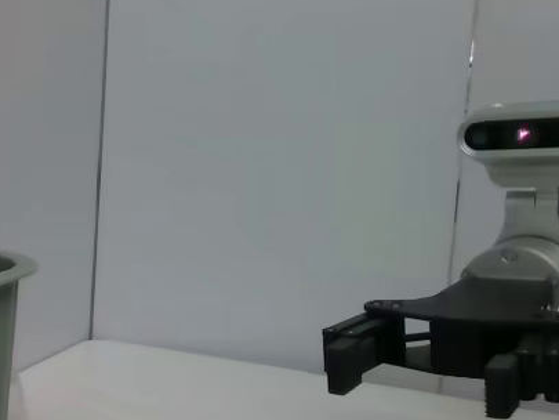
**Question:** Tell me the distance from the viewpoint to the spot at pixel <51, 149>.
**Answer:** approximately 33.2 inches

**Question:** What's the range from the camera to the spot at pixel <25, 224>?
**Answer:** approximately 31.9 inches

**Question:** For this image, is the spot at pixel <21, 100> less than 50 inches away from the camera?
**Answer:** yes

**Question:** What is the Euclidean distance between the spot at pixel <21, 100> and the spot at pixel <257, 323>?
**Answer:** approximately 13.9 inches

